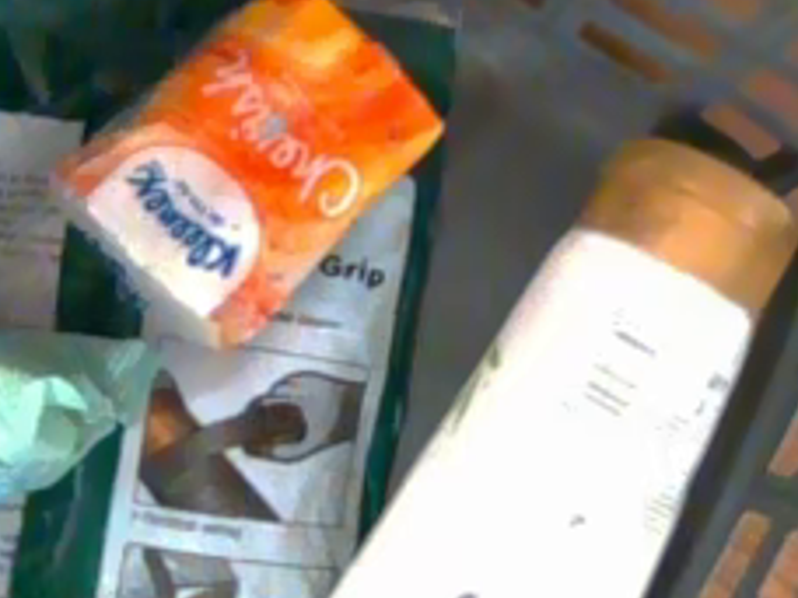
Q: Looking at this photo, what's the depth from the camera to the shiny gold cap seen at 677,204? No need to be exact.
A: about 26 cm
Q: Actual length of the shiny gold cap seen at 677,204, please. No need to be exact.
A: about 5 cm
